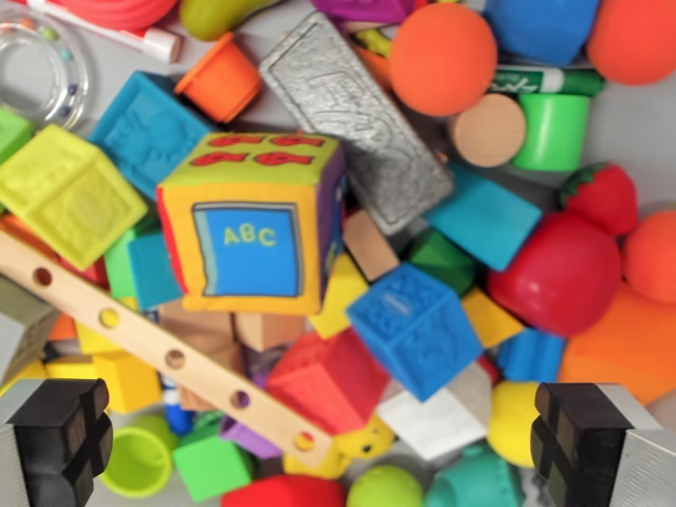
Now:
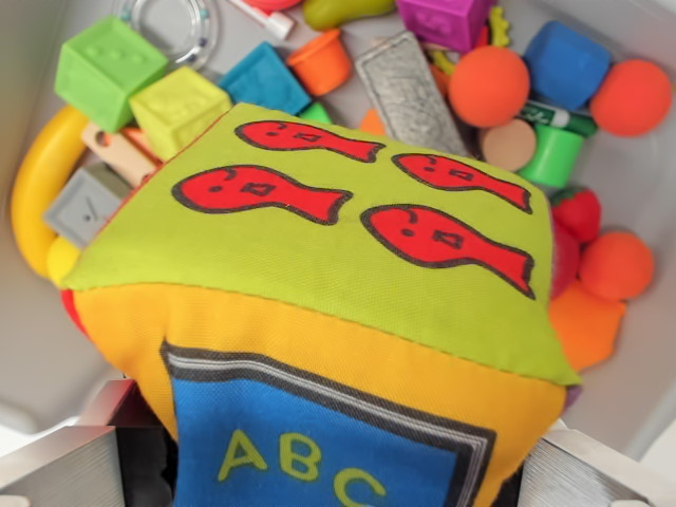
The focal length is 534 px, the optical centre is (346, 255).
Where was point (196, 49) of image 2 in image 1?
[66, 99]
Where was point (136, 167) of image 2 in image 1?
[22, 262]
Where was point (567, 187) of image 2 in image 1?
[582, 168]
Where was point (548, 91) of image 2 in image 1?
[526, 47]
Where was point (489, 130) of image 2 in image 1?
[457, 117]
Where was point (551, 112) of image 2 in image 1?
[538, 74]
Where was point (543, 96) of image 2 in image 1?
[520, 56]
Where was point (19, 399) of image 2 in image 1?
out of view
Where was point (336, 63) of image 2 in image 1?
[237, 76]
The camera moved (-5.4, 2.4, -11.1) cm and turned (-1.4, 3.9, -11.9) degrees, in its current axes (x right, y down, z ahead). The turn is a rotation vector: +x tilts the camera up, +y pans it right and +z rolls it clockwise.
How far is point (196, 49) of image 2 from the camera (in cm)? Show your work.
Match in image 1: (66, 99)
Lens distortion: small
With the camera's turn undone = (66, 99) rotated by (1.4, -3.9, 11.9) degrees = (57, 18)
Shift in x = 57 - 196 = -139 px
Pixels from centre = 57 - 346 = -289 px
Depth = (focal length × move right - pixels from centre × move ahead) / shift = (534 × (-5.4) - (-289) × (-11.1)) / (-139) = (-2883.6 - 3207.9) / (-139) = -6091.5 / (-139) = 43.8 cm
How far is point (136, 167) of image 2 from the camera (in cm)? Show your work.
Match in image 1: (22, 262)
Lens distortion: small
With the camera's turn undone = (22, 262) rotated by (1.4, -3.9, 11.9) degrees = (-23, 175)
Shift in x = -23 - 136 = -159 px
Pixels from centre = -23 - 346 = -369 px
Depth = (focal length × move right - pixels from centre × move ahead) / shift = (534 × (-5.4) - (-369) × (-11.1)) / (-159) = (-2883.6 - 4095.9) / (-159) = -6979.5 / (-159) = 43.9 cm
